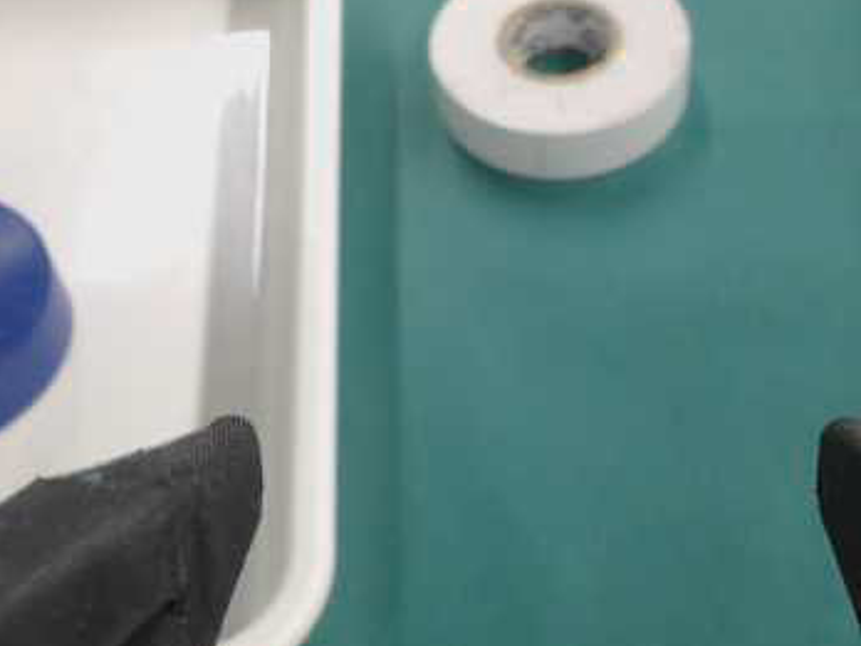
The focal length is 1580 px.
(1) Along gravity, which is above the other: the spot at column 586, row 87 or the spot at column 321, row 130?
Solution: spot at column 321, row 130
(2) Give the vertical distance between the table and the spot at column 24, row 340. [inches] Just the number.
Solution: 0.9
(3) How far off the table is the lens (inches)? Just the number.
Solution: 13.2
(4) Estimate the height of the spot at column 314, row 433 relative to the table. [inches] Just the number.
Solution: 1.7
